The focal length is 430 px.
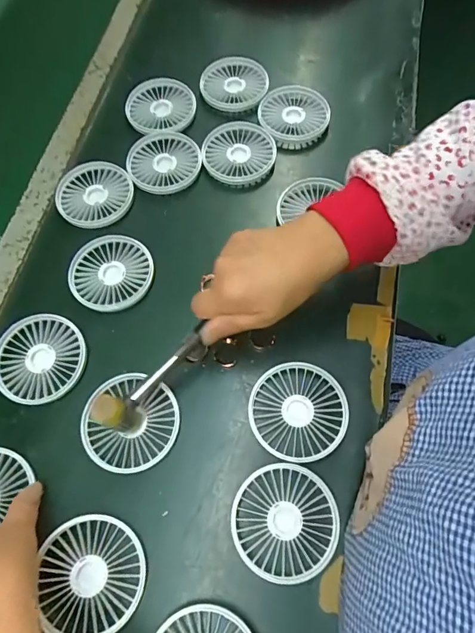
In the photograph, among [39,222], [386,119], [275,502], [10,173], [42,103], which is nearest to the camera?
[275,502]

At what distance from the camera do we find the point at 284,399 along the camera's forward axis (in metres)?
0.401

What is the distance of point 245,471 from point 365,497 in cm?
11.2

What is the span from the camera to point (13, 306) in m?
0.437

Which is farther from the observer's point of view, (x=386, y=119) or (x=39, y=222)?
(x=386, y=119)

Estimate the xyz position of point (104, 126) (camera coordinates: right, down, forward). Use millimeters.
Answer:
(-163, -234, 525)

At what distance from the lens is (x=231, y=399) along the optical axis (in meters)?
0.408

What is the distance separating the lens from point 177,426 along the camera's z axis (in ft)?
1.294

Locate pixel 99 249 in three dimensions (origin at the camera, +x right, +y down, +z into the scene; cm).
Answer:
(-15.1, -7.3, 46.6)

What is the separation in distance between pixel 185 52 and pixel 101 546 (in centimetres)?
61.1

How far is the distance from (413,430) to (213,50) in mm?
560

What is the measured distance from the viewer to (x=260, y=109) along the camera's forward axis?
524 mm

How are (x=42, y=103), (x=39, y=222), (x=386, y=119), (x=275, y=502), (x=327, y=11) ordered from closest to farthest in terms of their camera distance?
1. (x=275, y=502)
2. (x=39, y=222)
3. (x=386, y=119)
4. (x=327, y=11)
5. (x=42, y=103)

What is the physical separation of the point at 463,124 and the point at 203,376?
0.302 metres

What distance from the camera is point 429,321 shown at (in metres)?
1.212

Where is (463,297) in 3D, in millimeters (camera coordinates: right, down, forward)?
(602, -52, 1140)

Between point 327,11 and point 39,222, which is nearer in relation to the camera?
point 39,222

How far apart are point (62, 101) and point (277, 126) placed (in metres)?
0.634

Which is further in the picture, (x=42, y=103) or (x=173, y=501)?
(x=42, y=103)

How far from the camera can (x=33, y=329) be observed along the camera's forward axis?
42.6 cm

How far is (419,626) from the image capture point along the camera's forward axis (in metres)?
0.203

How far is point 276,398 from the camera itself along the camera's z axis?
0.402 metres

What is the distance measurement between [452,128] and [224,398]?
0.972 ft
